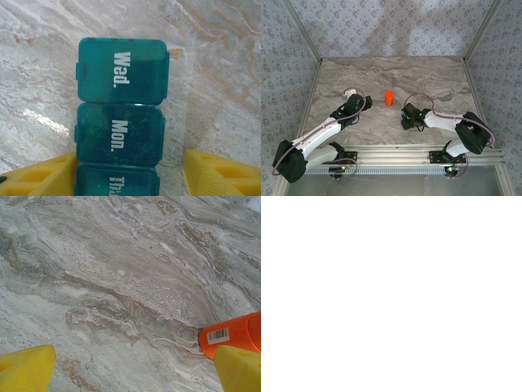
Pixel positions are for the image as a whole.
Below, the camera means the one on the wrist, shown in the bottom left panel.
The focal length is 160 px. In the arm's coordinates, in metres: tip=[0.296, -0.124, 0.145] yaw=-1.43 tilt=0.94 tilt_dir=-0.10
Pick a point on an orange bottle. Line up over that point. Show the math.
Orange bottle: pixel (232, 333)
Going straight down, the gripper lands at: (104, 363)
Error right in the picture ~ 0.146 m
Error up in the picture ~ 0.034 m
Picture right, in the arm's axes = (cos(yaw), sin(yaw)) = (cos(-1.43), sin(-1.43)) = (0.140, -0.990)
Picture up, in the arm's axes = (-sin(yaw), cos(yaw)) = (0.990, 0.140)
Move = error right * picture right + error up * picture up = 0.146 * (0.140, -0.990) + 0.034 * (0.990, 0.140) = (0.054, -0.140) m
New position = tip + move = (0.296, -0.124) + (0.054, -0.140) = (0.350, -0.264) m
Length of the move = sqrt(0.054**2 + (-0.140)**2) = 0.150 m
Lined up before moving (within 0.02 m)? 0.150 >= 0.02, so no
